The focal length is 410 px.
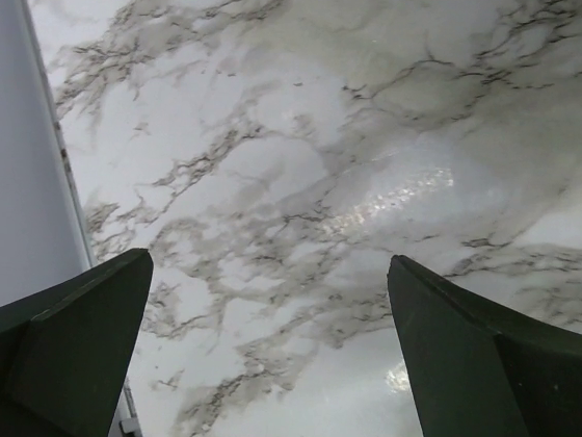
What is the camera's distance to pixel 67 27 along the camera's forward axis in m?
0.366

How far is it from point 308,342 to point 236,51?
210 millimetres

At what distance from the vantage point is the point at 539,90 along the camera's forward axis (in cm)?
21.7

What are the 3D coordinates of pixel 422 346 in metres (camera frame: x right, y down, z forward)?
(0.036, 0.035, 0.113)

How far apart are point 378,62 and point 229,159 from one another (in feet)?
0.393

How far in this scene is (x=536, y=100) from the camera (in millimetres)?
217

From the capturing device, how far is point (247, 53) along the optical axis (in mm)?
289

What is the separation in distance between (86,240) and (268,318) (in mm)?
191

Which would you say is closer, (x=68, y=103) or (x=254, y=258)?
(x=254, y=258)

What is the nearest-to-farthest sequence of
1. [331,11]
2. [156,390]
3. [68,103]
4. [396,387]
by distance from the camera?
[396,387]
[331,11]
[156,390]
[68,103]

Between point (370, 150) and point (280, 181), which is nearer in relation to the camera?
point (370, 150)

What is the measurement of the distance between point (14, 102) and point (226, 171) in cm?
26.2

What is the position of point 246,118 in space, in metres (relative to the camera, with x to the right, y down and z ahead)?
(-0.031, -0.071, 0.288)

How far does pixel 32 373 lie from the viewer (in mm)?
79

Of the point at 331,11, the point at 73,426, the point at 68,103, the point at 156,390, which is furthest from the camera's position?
the point at 68,103

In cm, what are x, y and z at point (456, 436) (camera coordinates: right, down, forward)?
(3.7, 4.9, 9.1)

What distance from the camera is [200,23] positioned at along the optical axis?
0.306 m

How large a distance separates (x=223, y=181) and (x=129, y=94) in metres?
0.121

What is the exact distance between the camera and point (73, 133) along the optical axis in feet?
1.173

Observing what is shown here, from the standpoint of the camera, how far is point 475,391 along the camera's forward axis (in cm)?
8.2

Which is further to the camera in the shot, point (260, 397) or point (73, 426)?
point (260, 397)

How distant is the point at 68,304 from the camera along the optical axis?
0.092 metres

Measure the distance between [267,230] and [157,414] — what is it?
0.171m
